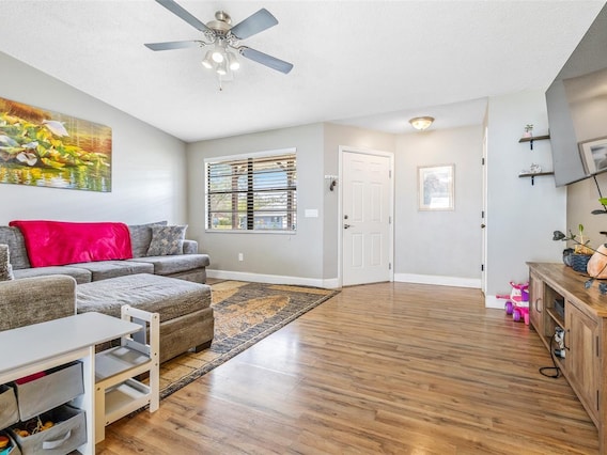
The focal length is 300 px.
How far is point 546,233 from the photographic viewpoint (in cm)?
305

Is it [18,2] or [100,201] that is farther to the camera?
[100,201]

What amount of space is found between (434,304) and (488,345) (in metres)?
1.12

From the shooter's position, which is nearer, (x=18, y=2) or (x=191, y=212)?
(x=18, y=2)

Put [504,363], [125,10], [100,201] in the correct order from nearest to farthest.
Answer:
1. [504,363]
2. [125,10]
3. [100,201]

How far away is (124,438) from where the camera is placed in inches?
54.9

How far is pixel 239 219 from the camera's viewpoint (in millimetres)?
5131

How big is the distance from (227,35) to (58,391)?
94.8 inches

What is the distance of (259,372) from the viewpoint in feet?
6.47

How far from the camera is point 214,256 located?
17.4 ft

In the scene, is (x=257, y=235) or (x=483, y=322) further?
(x=257, y=235)

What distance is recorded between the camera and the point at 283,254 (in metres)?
4.65

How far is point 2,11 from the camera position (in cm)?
272

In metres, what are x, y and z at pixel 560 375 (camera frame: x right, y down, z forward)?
(1.63, 0.94, 1.84)

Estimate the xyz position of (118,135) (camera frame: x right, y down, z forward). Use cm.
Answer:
(-264, -132, 443)

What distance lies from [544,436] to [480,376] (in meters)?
0.52

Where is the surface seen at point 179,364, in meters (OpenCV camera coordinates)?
(-0.85, 0.94, 2.10)

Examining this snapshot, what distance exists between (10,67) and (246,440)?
4.46 m

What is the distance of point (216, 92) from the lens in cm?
367

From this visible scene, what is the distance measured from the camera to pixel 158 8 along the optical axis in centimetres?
243

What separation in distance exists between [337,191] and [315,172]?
42 centimetres

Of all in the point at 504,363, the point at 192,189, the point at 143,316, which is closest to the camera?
the point at 143,316

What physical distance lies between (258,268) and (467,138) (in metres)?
3.73
